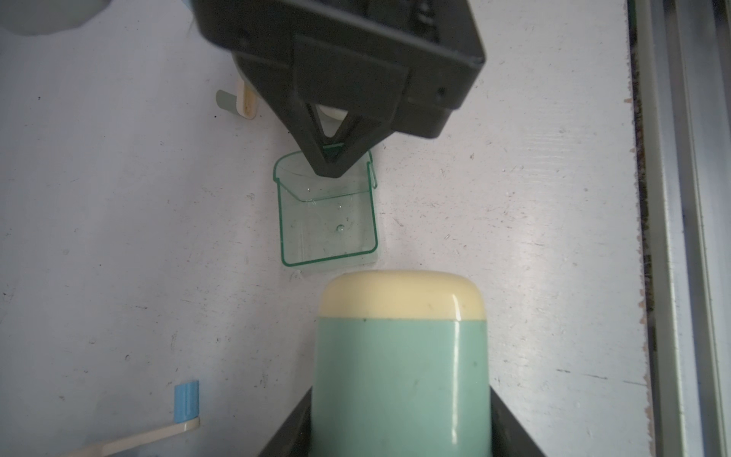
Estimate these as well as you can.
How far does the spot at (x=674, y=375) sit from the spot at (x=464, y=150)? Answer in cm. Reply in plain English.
The distance of the spot at (x=464, y=150) from the spot at (x=674, y=375) is about 15.9 centimeters.

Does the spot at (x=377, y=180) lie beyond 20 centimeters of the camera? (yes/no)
no

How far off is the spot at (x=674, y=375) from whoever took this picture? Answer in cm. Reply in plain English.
The spot at (x=674, y=375) has a depth from the camera of 13.0 centimeters.

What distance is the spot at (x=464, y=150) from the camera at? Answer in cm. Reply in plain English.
From the lens, the spot at (x=464, y=150) is about 17.0 centimeters away.

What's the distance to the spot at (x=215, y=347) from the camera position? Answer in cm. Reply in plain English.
From the lens, the spot at (x=215, y=347) is about 16.2 centimeters away.

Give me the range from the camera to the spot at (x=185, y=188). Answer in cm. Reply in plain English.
The camera sees the spot at (x=185, y=188) at a depth of 19.2 centimeters.

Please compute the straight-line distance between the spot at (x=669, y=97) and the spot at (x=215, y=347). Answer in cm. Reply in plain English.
The straight-line distance between the spot at (x=669, y=97) and the spot at (x=215, y=347) is 32.2 centimeters.

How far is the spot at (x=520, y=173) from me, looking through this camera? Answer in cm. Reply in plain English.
In camera coordinates, the spot at (x=520, y=173) has a depth of 16.3 centimeters.

